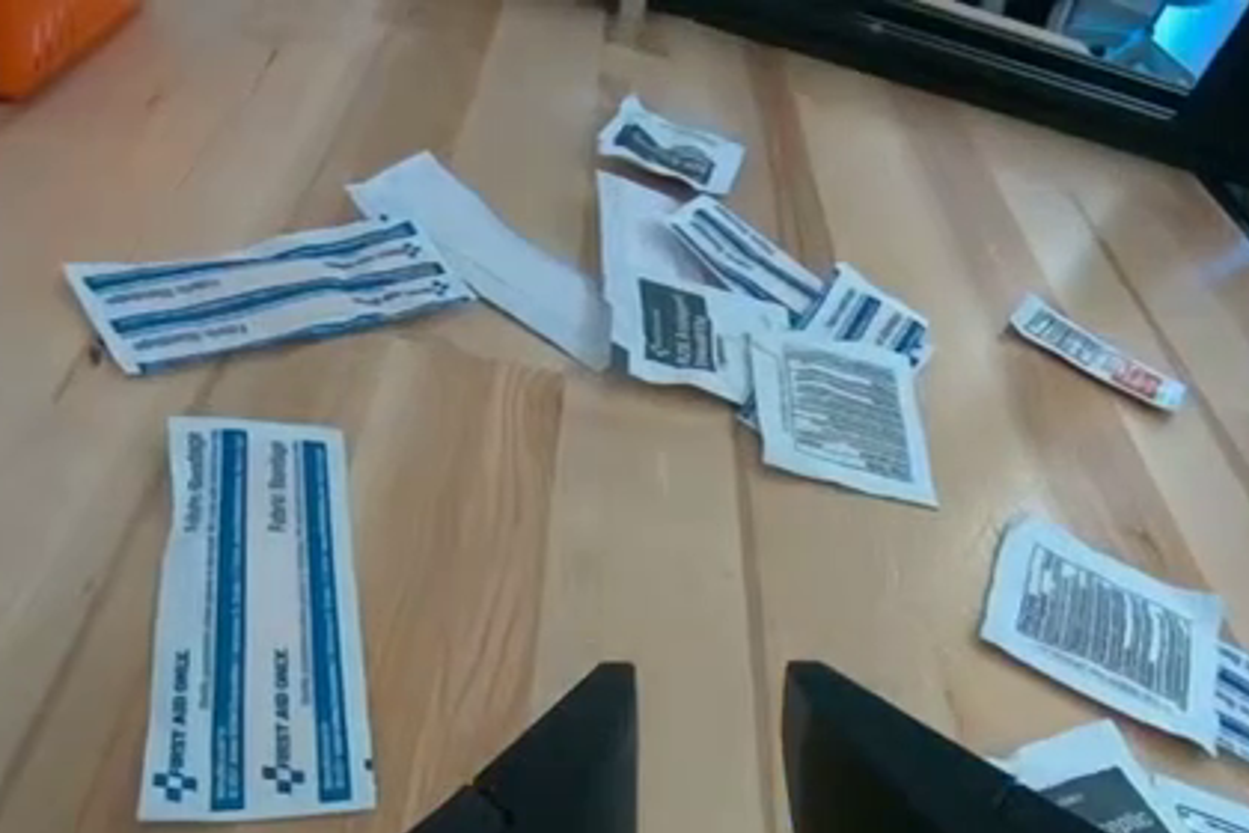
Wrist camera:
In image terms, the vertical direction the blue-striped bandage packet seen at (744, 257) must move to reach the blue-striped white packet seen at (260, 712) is down.
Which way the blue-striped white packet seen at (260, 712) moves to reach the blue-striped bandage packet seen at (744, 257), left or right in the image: right.
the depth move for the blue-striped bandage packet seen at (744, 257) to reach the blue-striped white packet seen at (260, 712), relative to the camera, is closer
